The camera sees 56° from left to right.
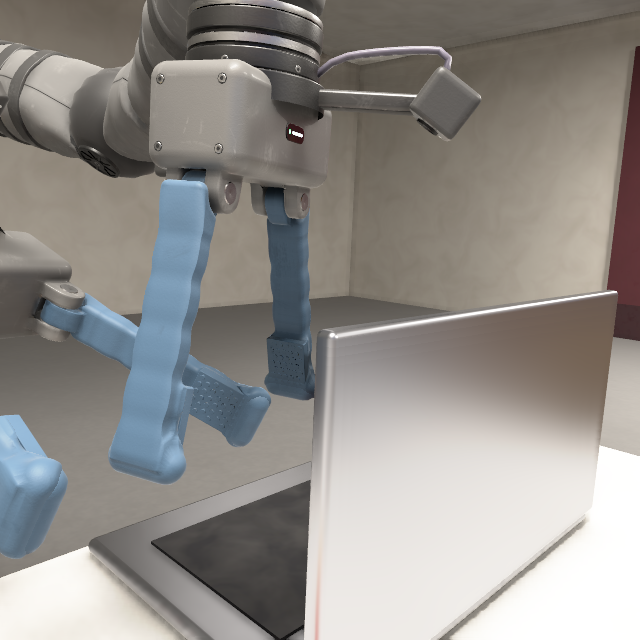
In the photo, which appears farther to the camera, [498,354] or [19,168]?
[19,168]

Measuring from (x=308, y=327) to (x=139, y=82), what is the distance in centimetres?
22.1

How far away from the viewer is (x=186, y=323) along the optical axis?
0.810 ft

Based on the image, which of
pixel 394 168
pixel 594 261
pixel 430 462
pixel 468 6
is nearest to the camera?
pixel 430 462

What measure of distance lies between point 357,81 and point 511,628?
8582 millimetres

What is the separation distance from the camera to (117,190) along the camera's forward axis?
19.834 feet

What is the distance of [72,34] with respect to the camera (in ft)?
18.12

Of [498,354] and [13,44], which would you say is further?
[13,44]

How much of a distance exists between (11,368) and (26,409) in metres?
0.95

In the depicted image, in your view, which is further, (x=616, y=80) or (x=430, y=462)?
(x=616, y=80)

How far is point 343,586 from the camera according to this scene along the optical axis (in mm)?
355

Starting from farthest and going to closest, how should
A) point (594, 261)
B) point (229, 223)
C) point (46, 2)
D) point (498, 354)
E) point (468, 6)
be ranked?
point (229, 223) > point (594, 261) > point (468, 6) > point (46, 2) > point (498, 354)

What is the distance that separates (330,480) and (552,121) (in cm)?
703.9

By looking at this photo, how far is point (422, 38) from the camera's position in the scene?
6988 millimetres

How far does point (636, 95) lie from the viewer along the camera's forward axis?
585.5 cm

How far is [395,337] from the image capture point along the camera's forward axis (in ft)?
1.17

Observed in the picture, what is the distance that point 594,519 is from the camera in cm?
67.7

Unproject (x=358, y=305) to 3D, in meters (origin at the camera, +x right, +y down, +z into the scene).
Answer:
(0.498, -0.188, 7.775)

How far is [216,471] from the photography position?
2.49 metres

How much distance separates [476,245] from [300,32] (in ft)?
23.99

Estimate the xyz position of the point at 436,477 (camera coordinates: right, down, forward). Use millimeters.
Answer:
(80, 109, 414)

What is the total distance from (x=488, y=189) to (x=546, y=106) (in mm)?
1074

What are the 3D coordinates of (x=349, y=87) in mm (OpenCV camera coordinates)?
(403, -3174, 8198)
